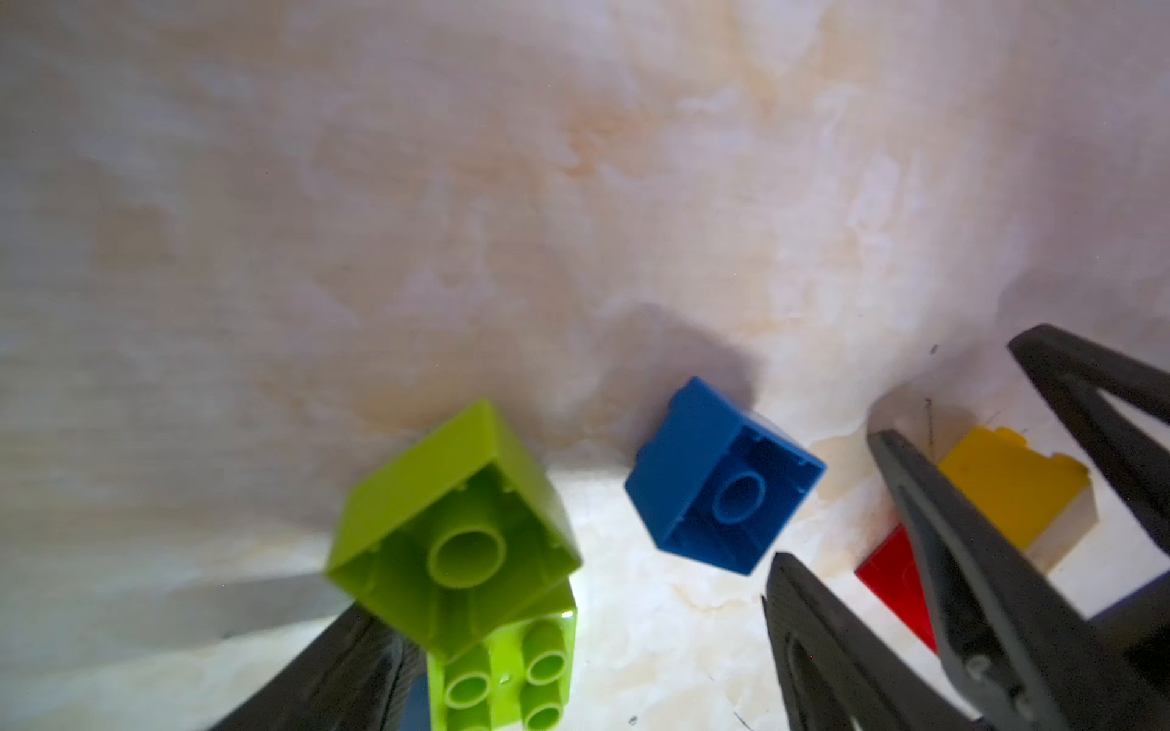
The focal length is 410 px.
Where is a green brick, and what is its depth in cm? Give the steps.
Location: (453, 541)
Endpoints: (391, 462), (507, 623)
Apparent size = √((507 − 391)² + (623 − 462)²) = 198 px
Actual size ≈ 3.5 cm
Depth = focal length × actual size / apparent size = 410 × 3.5 / 198 = 7.2 cm
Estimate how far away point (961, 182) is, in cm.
11.0
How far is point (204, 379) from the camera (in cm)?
6.9
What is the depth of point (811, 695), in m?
0.08
